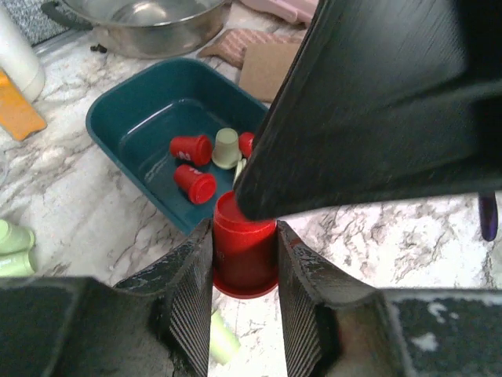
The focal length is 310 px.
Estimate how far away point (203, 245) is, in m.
0.110
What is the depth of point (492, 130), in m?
0.074
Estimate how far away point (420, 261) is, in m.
0.336
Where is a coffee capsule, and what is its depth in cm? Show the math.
Pixel: (190, 148)
Edges: (171, 153), (212, 149)
Apparent span = √((212 − 171)² + (153 − 149)²) = 41 px
Physical span ≈ 4.9 cm
Depth = focal length × physical span ÷ apparent span = 310 × 4.9 ÷ 41 = 37.0 cm
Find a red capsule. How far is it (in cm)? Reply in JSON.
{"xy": [245, 260], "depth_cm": 13.0}
